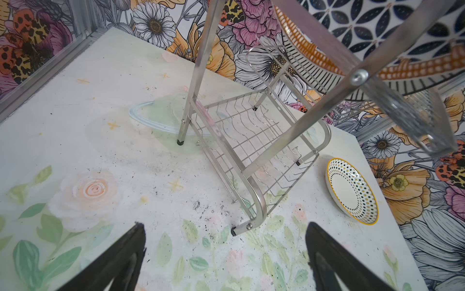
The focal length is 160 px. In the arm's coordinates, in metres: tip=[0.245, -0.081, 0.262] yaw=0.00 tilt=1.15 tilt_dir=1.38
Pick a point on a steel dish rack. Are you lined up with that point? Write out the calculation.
Steel dish rack: at (251, 141)
Spot straight below the gripper: (167, 259)
Error right in the image: about 0.193 m
Error up in the image: about 0.285 m
Image right, in the arm's axes = (cos(yaw), sin(yaw)) = (cos(0.00), sin(0.00)) = (1.000, 0.000)
Image up, in the arm's axes = (-sin(yaw), cos(yaw)) = (0.000, 1.000)
Move = error right * image right + error up * image up = 0.193 * (1.000, 0.000) + 0.285 * (0.000, 1.000) = (0.193, 0.285) m
Target = tip + move = (0.245, -0.081) + (0.193, 0.285) = (0.438, 0.204) m
Length of the move = sqrt(0.193^2 + 0.285^2) = 0.344 m
Lined up (within 0.02 m)? 0.344 >= 0.02, so no
